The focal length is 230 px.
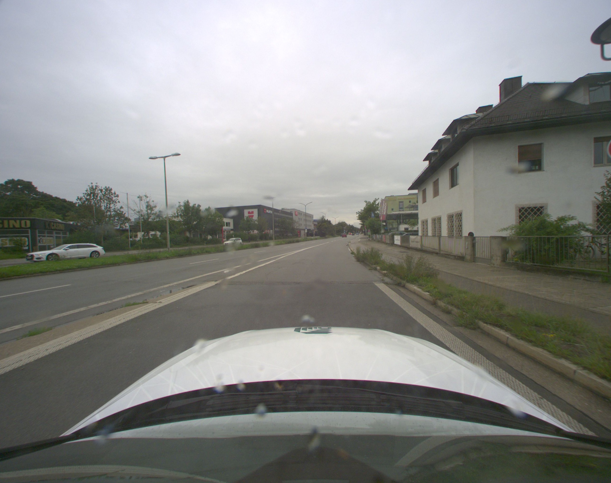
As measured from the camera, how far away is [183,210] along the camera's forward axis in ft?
151

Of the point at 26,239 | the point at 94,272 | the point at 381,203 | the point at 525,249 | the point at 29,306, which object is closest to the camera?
the point at 29,306

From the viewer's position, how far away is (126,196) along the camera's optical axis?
3247 cm

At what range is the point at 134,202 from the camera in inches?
1409

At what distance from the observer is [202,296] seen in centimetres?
613

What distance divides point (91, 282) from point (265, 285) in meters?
7.03

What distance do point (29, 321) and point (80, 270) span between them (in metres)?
9.38

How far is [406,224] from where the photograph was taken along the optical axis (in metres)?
66.9

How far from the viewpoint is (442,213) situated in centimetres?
1774

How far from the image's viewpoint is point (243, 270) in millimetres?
10815

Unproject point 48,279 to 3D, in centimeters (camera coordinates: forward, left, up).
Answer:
(926, 1060, -158)

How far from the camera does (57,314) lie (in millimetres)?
5073

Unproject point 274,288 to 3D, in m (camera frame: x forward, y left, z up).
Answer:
(6.89, 1.06, -1.43)

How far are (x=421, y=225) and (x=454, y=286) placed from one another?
20.7m

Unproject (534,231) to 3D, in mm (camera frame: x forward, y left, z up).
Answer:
(8103, -7952, 313)

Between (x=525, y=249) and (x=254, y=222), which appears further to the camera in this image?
(x=254, y=222)

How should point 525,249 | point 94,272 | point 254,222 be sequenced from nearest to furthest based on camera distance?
point 525,249 < point 94,272 < point 254,222

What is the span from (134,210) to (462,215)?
43.3 m

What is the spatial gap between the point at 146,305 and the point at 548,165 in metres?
17.6

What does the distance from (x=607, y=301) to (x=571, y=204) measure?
32.8ft

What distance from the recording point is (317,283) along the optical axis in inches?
299

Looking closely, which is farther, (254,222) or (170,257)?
(254,222)

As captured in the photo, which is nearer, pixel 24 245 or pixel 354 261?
pixel 354 261
